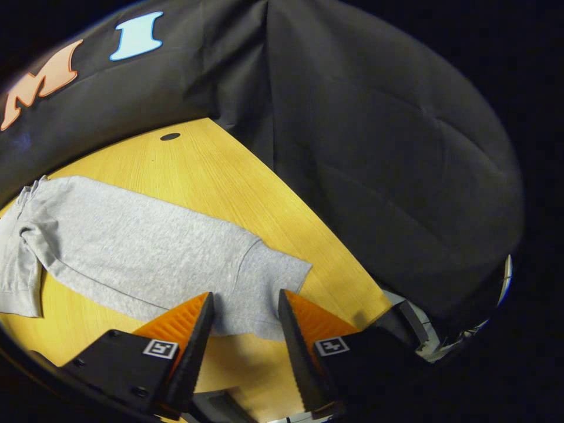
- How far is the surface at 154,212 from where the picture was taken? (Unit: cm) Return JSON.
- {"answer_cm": 19.5}
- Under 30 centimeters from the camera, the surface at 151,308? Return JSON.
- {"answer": true}
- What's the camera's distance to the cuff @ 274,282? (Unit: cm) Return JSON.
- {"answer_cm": 15.4}
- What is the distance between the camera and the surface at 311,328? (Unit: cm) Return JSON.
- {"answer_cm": 8.5}
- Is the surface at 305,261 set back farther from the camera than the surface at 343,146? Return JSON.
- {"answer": false}
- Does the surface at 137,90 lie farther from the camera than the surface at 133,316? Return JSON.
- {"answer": true}
